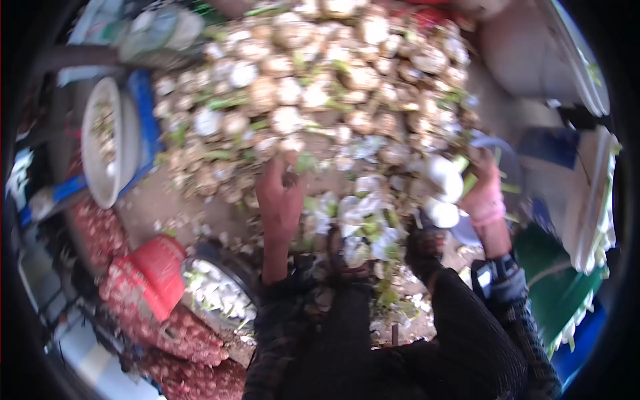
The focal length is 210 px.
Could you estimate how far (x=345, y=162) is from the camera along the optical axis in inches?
16.28

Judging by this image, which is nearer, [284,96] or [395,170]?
[284,96]

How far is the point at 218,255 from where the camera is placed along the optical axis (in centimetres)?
48.3

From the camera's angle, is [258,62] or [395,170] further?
[395,170]

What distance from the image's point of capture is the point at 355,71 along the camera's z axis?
287mm

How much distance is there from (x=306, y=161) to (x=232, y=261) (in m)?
0.328

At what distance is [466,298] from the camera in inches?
8.05

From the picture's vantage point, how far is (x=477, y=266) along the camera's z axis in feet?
0.708

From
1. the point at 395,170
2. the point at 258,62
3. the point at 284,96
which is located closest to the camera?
the point at 258,62

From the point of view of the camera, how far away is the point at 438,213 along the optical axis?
25.9 centimetres

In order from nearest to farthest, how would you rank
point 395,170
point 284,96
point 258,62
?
point 258,62 → point 284,96 → point 395,170

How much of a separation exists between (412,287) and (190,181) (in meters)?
0.656

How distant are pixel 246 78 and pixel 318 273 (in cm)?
45.6

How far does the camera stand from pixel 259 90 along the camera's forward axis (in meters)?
0.257

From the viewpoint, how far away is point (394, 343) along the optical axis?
0.488 metres

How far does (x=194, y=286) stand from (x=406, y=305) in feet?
2.062

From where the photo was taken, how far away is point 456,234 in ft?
1.182

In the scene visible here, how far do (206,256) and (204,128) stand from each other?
0.344 meters

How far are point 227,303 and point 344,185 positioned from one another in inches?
18.40

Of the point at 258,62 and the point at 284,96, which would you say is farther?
the point at 284,96

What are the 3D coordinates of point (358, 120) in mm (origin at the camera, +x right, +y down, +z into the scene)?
(74, -144, 342)

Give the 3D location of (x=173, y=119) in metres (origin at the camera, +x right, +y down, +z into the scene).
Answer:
(-0.346, -0.197, 0.372)

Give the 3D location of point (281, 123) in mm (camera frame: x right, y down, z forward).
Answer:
(-58, -125, 312)
